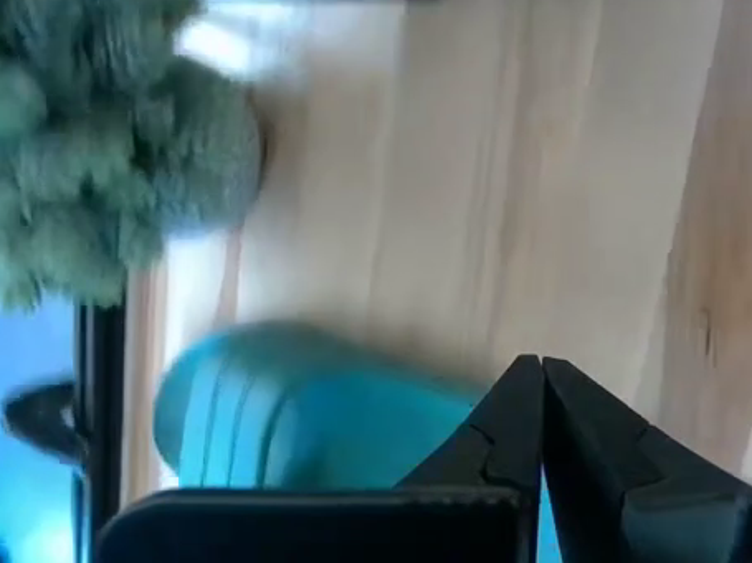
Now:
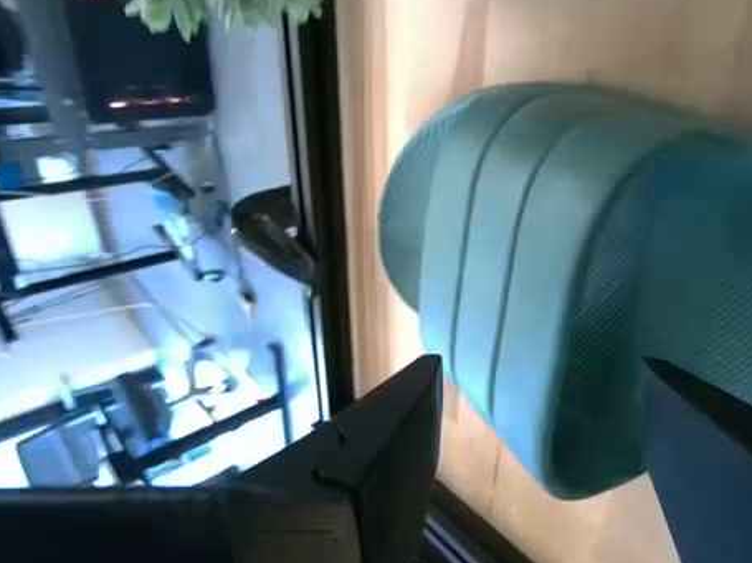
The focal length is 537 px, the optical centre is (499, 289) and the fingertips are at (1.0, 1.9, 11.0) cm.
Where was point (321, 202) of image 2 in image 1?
[102, 399]
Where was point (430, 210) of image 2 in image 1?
[189, 407]
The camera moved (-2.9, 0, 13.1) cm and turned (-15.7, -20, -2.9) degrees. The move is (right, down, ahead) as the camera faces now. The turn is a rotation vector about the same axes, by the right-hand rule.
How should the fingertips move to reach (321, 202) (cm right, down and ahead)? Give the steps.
Match in image 1: (102, 399)
Lens distortion: small, but the parallax is too slight for a reliable depth
Depth by eye ≈ 28.2 cm
Right of the camera = (x - centre x) × depth / focal length = (321 - 499) × 28.2 / 537 = -9.3 cm
Down from the camera = (y - centre y) × depth / focal length = (202 - 289) × 28.2 / 537 = -4.6 cm
From the fingertips = (right, down, depth) - fingertips = (-9.3, -4.6, 28.2) - (1.0, 1.9, 11.0) = (-10.3, -6.5, 17.2) cm
Would the fingertips close on that exact spot? no
